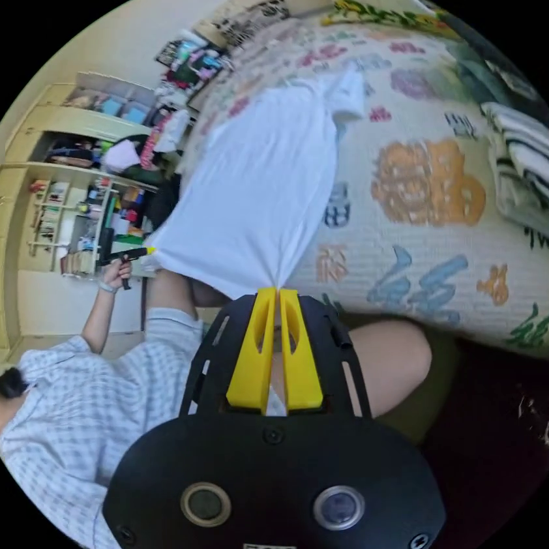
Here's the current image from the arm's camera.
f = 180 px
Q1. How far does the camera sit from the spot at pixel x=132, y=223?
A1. about 207.1 cm

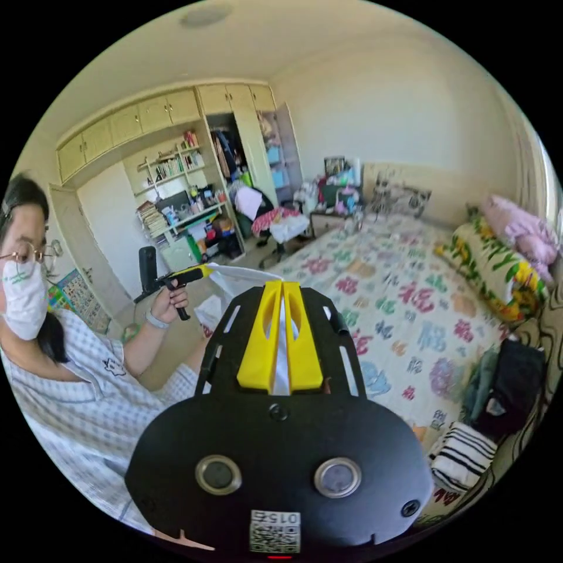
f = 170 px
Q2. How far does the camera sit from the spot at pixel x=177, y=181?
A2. about 188.0 cm

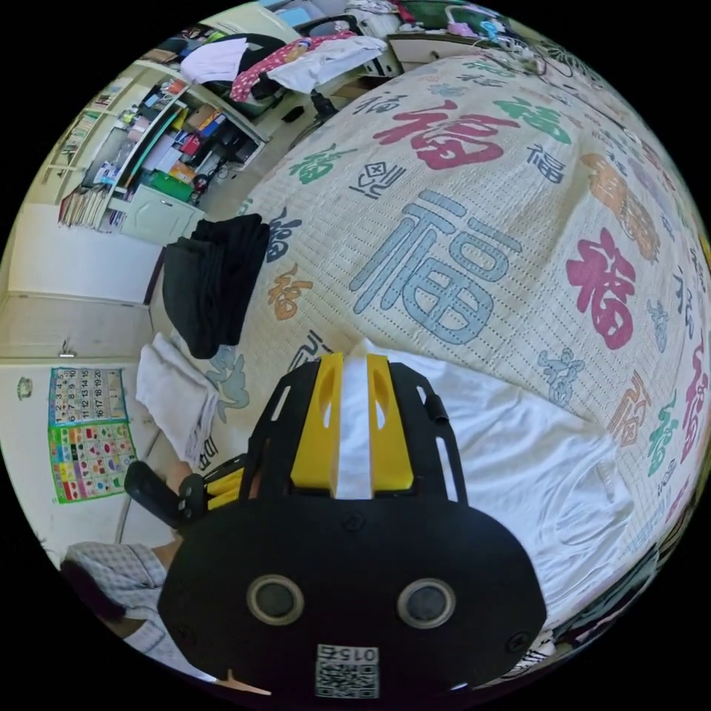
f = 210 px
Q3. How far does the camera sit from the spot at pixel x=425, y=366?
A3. about 18.8 cm

